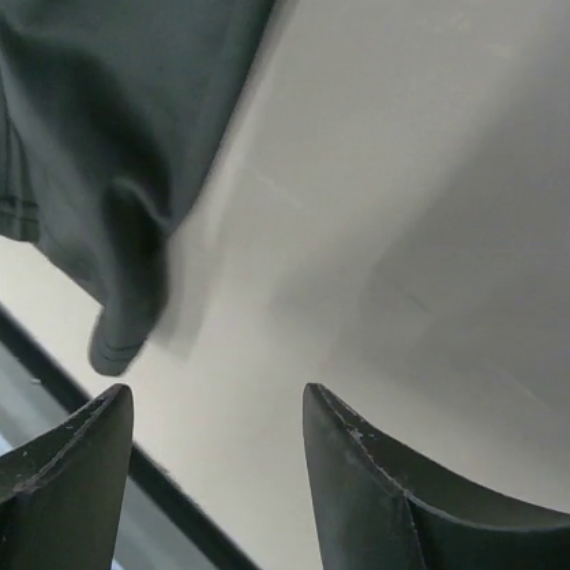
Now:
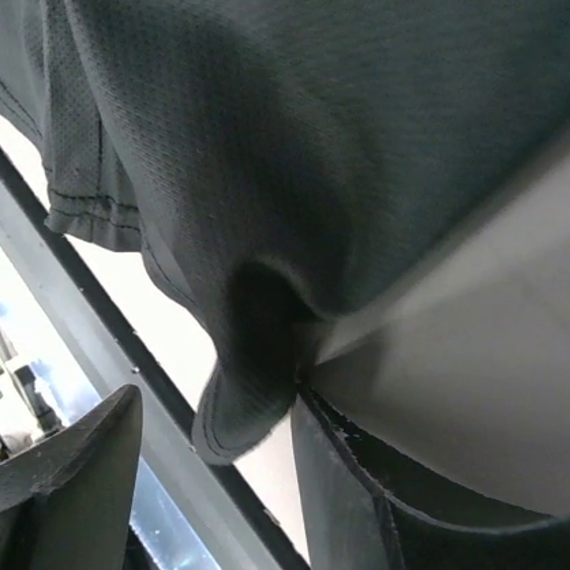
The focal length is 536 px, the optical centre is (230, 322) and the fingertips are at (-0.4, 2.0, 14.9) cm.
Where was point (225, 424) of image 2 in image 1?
[111, 335]
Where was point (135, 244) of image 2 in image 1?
[35, 234]
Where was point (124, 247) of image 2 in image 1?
[27, 236]
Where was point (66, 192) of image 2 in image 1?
out of view
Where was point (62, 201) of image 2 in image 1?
out of view
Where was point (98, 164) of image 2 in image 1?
[7, 171]
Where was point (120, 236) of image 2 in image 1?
[23, 227]
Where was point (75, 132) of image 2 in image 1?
out of view
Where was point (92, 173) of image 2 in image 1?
[2, 178]
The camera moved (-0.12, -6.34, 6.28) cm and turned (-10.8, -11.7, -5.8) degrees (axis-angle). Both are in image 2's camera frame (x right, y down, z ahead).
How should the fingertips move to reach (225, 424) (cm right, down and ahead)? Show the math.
Same point in image 1: (111, 335)
Lens distortion: small
Corrected for the turn = (111, 335) rotated by (10.8, 11.7, 5.8) degrees = (226, 227)
Disparity in y = 227 - 424 = -197 px
Pixels from centre = 227 - 322 = -95 px
Depth = (focal length × move down - pixels from centre × move ahead) / disparity = (536 × (-6.34) - (-95) × 6.28) / (-197) = (-3398.24 - (-596.6)) / (-197) = -2801.64 / (-197) = 14.2 cm
Right of the camera = (x - centre x) × depth / focal length = (225 - 230) × 14.2 / 536 = -0.1 cm
Down from the camera = (y - centre y) × depth / focal length = (424 - 322) × 14.2 / 536 = 2.7 cm
Offset = (right, down, depth) - fingertips = (-0.1, 2.7, 14.2) - (-0.4, 2.0, 14.9) = (0.3, 0.7, -0.7) cm
Between the fingers? yes
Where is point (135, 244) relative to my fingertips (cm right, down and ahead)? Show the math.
Same point in image 1: (35, 234)
Lens distortion: small
Corrected for the turn = (35, 234) rotated by (10.8, 11.7, 5.8) degrees = (160, 119)
Disparity in y = 119 - 244 = -125 px
Pixels from centre = 119 - 322 = -203 px
Depth = (focal length × move down - pixels from centre × move ahead) / disparity = (536 × (-6.34) - (-203) × 6.28) / (-125) = (-3398.24 - (-1274.84)) / (-125) = -2123.4 / (-125) = 17.0 cm
Right of the camera = (x - centre x) × depth / focal length = (135 - 230) × 17.0 / 536 = -3.0 cm
Down from the camera = (y - centre y) × depth / focal length = (244 - 322) × 17.0 / 536 = -2.5 cm
Offset = (right, down, depth) - fingertips = (-3.0, -2.5, 17.0) - (-0.4, 2.0, 14.9) = (-2.6, -4.5, 2.1) cm
Between the fingers? no
